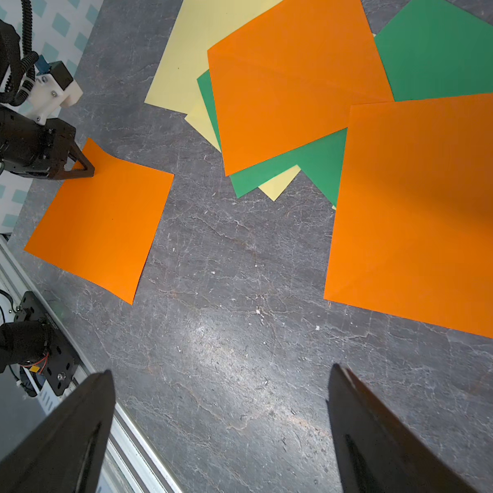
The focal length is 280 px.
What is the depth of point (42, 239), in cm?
55.1
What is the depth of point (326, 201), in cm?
29.3
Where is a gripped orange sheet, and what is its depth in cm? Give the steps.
Position in the image: (94, 233)
Endpoints: (78, 276), (134, 163)
Size in pixels = sqrt((134 - 78)^2 + (276 - 163)^2) = 126 px
Physical size: about 20.5 cm
Depth = focal length * physical size / size in pixels = 280 * 20.5 / 126 = 45.6 cm
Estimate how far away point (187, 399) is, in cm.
33.9
